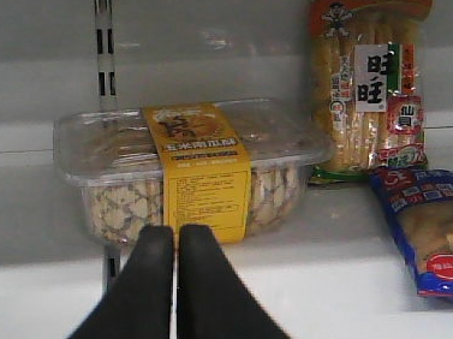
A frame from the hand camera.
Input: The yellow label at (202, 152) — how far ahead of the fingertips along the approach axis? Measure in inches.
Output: It's 14.1 inches.
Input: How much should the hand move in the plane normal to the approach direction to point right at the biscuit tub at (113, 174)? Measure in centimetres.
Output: The alignment correction needed for the biscuit tub at (113, 174) in the gripper's frame is 4.8 centimetres left and 14.2 centimetres down.
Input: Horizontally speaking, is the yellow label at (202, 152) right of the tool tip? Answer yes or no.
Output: yes
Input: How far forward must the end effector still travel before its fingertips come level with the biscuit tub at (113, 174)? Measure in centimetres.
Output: Approx. 32.8 centimetres.
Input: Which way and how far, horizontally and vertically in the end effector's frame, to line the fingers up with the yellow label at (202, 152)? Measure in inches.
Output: The gripper should go 1.0 inches right and 5.3 inches down.
